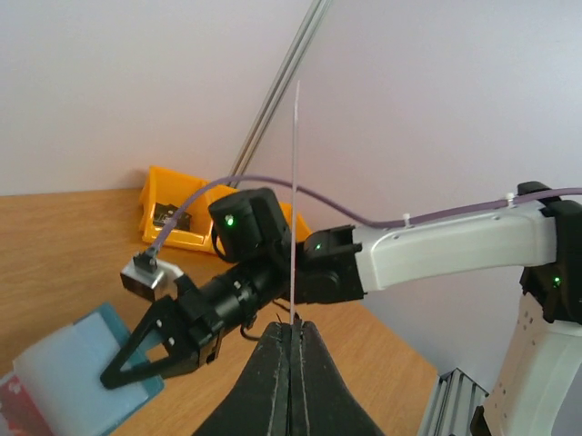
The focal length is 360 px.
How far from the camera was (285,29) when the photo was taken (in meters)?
0.81

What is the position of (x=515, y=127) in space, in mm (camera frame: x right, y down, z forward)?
(428, -166, 665)

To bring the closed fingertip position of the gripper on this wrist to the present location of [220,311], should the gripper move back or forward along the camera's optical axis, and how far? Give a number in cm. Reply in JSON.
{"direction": "forward", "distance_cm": 24.4}

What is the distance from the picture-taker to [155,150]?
0.74 m

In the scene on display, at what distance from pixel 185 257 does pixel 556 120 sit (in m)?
0.71

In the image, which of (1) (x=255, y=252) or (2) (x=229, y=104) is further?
(2) (x=229, y=104)

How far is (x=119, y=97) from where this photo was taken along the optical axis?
23.86 inches

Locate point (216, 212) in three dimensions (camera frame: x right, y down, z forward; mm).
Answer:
(-70, -3, 352)

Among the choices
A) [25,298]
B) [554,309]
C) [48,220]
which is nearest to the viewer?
[554,309]

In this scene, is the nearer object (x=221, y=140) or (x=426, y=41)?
(x=426, y=41)

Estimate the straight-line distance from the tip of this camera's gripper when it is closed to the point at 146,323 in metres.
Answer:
0.27

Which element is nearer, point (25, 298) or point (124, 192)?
point (25, 298)

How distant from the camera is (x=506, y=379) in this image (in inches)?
16.21

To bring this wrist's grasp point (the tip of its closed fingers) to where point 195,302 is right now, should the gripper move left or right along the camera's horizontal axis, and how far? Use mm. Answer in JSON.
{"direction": "left", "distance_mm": 83}

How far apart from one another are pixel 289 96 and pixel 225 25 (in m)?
0.26

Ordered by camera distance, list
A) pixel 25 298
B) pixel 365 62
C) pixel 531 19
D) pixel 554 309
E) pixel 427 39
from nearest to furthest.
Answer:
pixel 554 309 → pixel 25 298 → pixel 531 19 → pixel 427 39 → pixel 365 62

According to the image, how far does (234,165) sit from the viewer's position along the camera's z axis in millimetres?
990

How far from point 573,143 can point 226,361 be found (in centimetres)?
68.9

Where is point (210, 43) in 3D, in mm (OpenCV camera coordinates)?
(-149, -331, 679)

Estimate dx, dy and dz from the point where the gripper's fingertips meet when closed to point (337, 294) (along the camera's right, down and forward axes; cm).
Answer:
(4.8, 4.4, 25.4)

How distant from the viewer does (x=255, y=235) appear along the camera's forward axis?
357 millimetres

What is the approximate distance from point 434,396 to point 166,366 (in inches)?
22.74

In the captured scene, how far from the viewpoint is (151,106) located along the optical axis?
0.67m

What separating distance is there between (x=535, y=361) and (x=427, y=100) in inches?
21.38

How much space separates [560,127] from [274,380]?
2.524 ft

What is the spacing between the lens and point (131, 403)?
301 mm

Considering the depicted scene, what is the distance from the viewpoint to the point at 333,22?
2.687 ft
